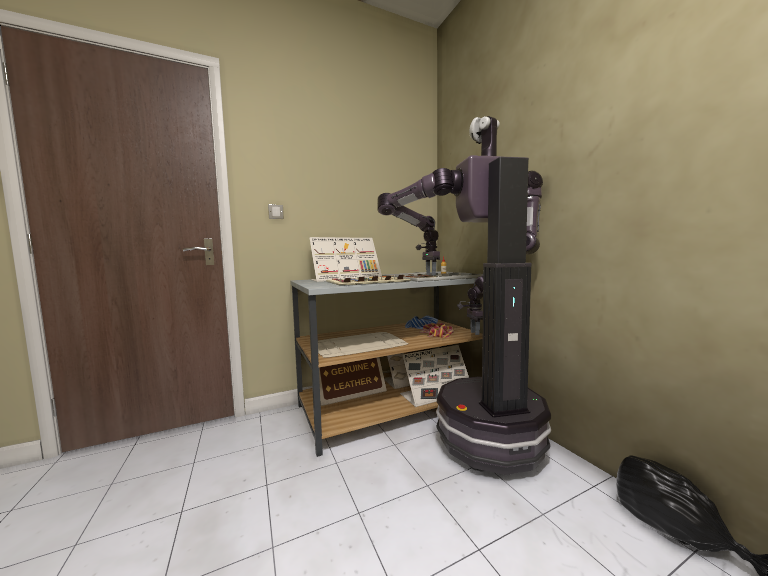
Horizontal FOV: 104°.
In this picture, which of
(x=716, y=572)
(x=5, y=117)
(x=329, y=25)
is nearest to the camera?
(x=716, y=572)

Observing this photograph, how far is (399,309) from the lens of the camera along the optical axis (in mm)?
2251

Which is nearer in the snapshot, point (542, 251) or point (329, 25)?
point (542, 251)

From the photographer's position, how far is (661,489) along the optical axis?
3.320 ft

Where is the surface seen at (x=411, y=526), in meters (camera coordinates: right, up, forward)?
(0.098, -0.851, 1.066)

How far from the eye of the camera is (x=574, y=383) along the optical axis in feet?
4.63

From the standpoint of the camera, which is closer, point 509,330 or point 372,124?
point 509,330

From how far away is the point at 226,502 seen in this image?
1.19m

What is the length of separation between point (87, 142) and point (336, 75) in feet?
4.55

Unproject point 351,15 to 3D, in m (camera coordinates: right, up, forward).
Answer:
(-0.208, 1.745, 1.914)

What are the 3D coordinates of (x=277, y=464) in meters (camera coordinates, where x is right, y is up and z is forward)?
(-0.499, -0.827, 1.400)

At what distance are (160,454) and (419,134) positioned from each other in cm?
249.2

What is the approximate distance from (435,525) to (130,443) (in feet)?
5.29

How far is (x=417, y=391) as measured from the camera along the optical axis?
1.74 m

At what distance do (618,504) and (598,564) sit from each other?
1.049 feet

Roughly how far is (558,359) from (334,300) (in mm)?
1349

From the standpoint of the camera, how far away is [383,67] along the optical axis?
2.03 meters

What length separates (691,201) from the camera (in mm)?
1005

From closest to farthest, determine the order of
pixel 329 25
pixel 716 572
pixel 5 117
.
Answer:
pixel 716 572, pixel 5 117, pixel 329 25

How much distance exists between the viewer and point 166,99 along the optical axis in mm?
1559

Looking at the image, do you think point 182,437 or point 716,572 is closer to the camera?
point 716,572

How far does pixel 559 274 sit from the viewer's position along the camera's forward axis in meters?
1.44

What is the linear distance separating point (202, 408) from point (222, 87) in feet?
6.00
